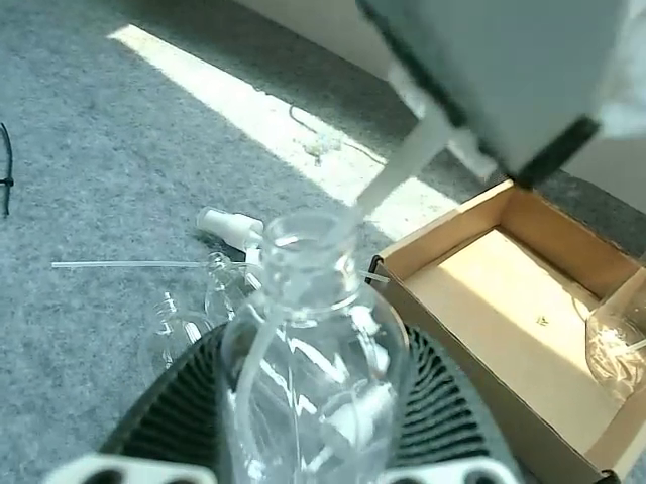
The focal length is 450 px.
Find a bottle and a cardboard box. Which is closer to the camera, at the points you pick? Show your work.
Bottle: pixel (315, 347), depth ≈ 10.2 cm
Cardboard box: pixel (503, 277), depth ≈ 32.2 cm
Depths: 10.2 < 32.2
Answer: bottle
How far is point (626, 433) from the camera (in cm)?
22.1
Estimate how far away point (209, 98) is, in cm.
43.2
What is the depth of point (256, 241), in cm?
29.3
